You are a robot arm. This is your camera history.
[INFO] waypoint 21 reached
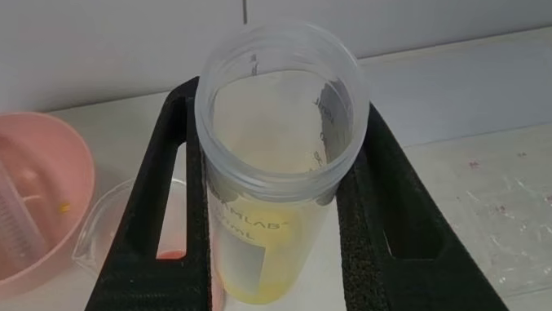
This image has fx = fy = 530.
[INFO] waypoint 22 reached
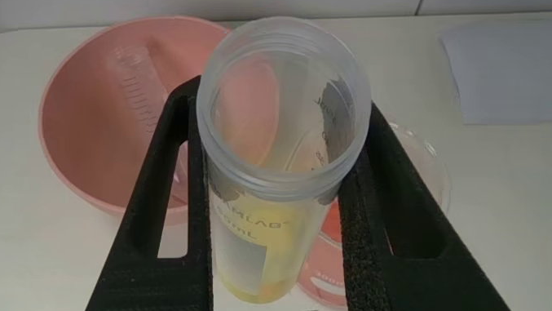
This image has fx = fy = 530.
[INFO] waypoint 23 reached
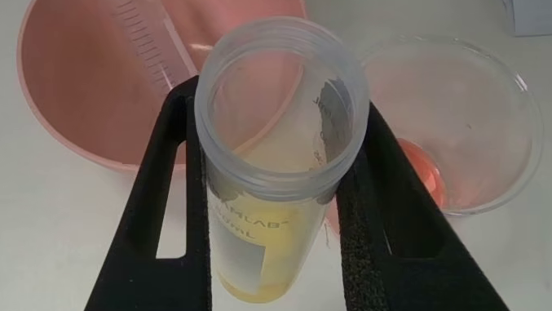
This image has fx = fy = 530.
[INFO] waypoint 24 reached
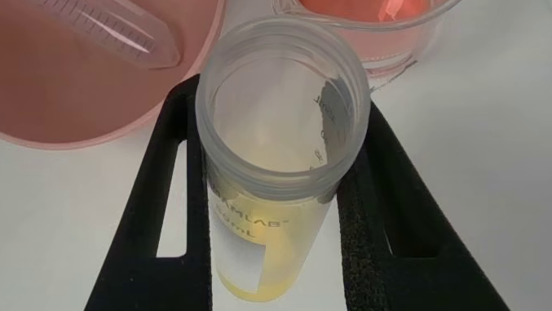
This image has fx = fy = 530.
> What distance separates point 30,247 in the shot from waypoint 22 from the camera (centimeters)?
Approximately 35.1 centimeters.
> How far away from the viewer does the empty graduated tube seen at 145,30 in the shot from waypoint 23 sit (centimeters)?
Approximately 29.7 centimeters.
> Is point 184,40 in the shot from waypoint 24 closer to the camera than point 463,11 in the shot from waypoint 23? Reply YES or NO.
YES.
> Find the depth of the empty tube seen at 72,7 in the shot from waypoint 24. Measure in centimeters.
Approximately 25.7 centimeters.
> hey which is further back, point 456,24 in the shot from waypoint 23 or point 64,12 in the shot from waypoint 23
Point 456,24 in the shot from waypoint 23.
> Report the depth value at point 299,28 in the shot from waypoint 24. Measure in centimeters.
Approximately 10.6 centimeters.
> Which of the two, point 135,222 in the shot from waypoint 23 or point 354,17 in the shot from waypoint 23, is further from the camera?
Point 354,17 in the shot from waypoint 23.
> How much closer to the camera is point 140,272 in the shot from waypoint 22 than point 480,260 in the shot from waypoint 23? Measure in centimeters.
22.8 centimeters.
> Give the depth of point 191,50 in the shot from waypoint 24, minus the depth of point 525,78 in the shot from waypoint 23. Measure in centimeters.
-7.0 centimeters.
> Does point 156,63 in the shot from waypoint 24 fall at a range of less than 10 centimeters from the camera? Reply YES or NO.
NO.
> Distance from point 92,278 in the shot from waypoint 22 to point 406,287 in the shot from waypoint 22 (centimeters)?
Approximately 31.0 centimeters.
